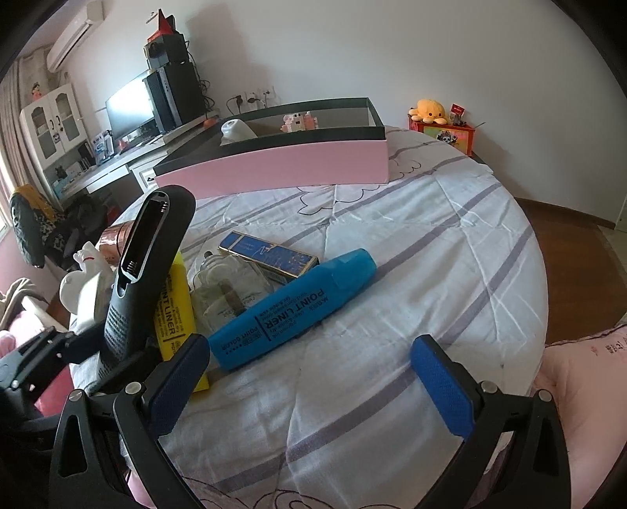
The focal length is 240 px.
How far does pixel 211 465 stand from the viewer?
0.245ft

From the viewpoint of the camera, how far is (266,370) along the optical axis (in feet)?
0.354

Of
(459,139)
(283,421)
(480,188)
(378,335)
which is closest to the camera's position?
(283,421)

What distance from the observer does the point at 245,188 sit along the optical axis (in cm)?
24.2

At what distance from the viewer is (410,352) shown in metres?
0.100

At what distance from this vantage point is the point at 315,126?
0.325 metres

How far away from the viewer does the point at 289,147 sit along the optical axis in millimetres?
204

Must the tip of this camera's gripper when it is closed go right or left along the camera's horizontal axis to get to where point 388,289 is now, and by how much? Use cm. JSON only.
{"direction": "right", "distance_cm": 4.3}

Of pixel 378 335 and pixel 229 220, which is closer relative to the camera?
pixel 378 335

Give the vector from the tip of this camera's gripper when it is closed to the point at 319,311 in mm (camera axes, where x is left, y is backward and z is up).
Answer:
(-4, 10, 15)

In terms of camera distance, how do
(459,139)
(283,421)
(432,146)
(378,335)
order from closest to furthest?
(283,421), (378,335), (432,146), (459,139)

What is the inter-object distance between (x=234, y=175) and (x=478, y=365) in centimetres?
25.8

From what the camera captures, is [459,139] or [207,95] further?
[207,95]

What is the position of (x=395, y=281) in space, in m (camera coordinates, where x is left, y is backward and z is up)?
(-0.049, -0.131, -0.007)

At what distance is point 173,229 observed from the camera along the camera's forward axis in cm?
10.8

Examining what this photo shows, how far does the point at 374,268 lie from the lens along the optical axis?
0.428 feet

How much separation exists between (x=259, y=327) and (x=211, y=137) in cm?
36.4

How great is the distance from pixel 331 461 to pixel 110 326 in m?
0.133

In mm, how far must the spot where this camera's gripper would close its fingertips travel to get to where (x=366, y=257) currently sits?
52

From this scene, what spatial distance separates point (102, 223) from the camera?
123.3 cm

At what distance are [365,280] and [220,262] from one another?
89 mm

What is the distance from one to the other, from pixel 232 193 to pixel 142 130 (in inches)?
62.86

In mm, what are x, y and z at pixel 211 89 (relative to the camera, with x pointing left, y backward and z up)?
(554, -1015, 1025)

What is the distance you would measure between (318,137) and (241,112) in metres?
1.266

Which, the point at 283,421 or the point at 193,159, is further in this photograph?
the point at 193,159

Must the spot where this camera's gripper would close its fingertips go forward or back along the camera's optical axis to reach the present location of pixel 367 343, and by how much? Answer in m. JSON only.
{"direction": "back", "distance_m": 0.020}

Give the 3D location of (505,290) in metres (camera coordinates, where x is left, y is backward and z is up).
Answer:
(-0.119, -0.111, -0.014)
